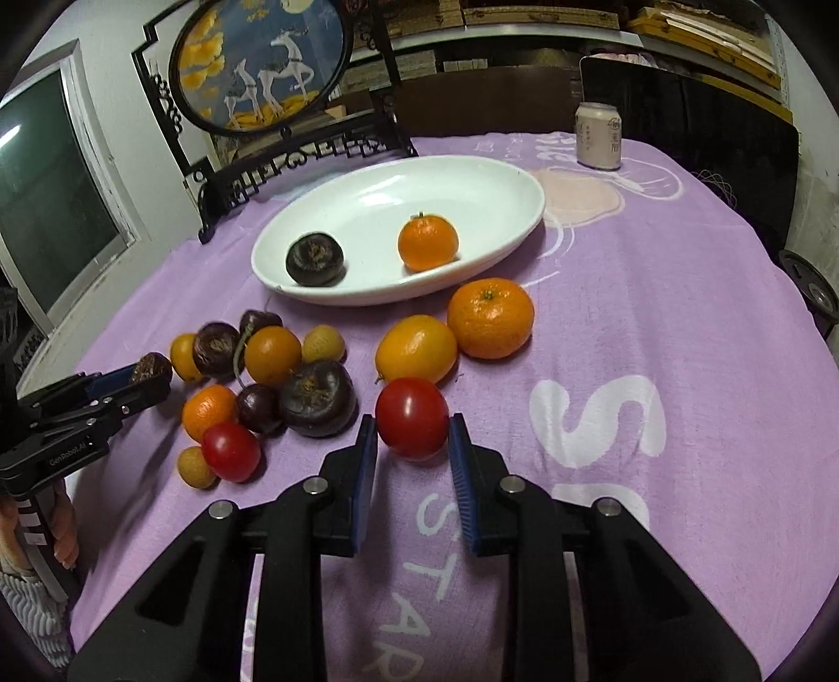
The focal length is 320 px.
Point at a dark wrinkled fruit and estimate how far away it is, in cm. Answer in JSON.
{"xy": [315, 258], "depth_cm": 22.1}
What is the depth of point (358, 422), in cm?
15.9
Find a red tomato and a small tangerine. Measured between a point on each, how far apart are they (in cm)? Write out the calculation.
Red tomato: at (411, 418), depth ≈ 11.6 cm
Small tangerine: at (428, 244), depth ≈ 19.9 cm
Offset in the image plane ≈ 9.1 cm
Depth offset = 19.9 − 11.6 = 8.3 cm
Straight-line distance = √(offset in the image plane² + depth offset²) = √(9.1² + 8.3²) = 12.3 cm
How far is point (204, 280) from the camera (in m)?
0.322
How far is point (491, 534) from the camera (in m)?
0.064
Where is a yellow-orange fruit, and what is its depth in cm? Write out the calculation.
Pixel: (415, 347)
Opposite edges: (377, 347), (457, 350)
Size in pixels = √((457 − 377)² + (350 − 347)²) = 80 px
Real size ≈ 3.9 cm
Distance = focal length × real size / size in pixels = 320 × 3.9 / 80 = 15.6 cm
